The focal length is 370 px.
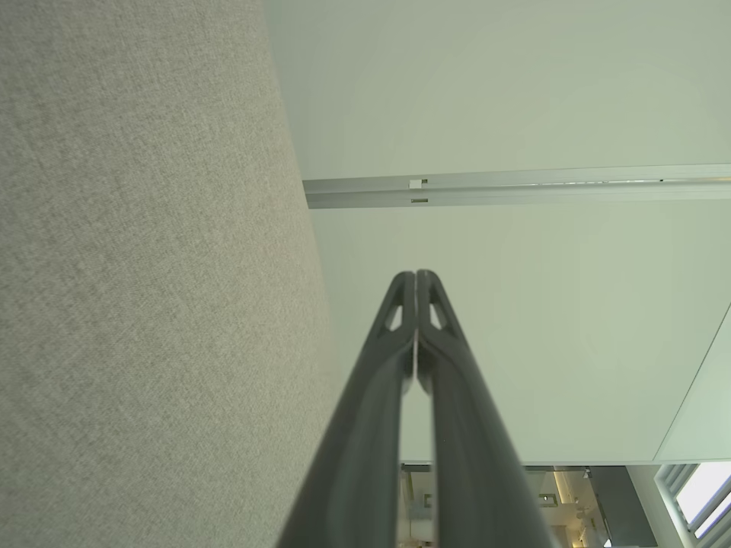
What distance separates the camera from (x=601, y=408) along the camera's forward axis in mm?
981

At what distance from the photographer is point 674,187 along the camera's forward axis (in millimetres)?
626

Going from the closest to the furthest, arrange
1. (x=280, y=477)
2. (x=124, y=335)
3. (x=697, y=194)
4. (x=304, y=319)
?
(x=124, y=335)
(x=280, y=477)
(x=304, y=319)
(x=697, y=194)

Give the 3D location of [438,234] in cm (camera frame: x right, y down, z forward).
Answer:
(16.0, -8.9, 79.1)

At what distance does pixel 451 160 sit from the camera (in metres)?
0.692

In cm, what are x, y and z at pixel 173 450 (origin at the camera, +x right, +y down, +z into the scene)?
(-10.5, 9.7, 21.6)

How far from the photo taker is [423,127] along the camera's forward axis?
0.666 m

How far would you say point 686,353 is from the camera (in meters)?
0.841

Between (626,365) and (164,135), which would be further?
(626,365)

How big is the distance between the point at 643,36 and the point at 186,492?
2.621 ft

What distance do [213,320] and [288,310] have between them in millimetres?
122

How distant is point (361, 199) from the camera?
77.7 cm

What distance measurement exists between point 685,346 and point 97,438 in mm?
1126

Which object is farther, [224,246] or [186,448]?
[224,246]

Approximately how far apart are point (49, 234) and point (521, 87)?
66.1 cm

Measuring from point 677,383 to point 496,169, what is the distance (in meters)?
0.793

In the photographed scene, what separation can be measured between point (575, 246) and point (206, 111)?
73.5cm

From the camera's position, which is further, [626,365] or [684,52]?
[626,365]

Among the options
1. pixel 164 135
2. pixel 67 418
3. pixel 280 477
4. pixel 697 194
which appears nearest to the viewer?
pixel 67 418

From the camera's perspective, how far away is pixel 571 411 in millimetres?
1001

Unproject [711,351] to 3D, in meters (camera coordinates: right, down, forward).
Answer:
(0.857, 0.195, 0.821)

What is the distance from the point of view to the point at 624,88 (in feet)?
1.850

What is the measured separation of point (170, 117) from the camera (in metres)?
0.212
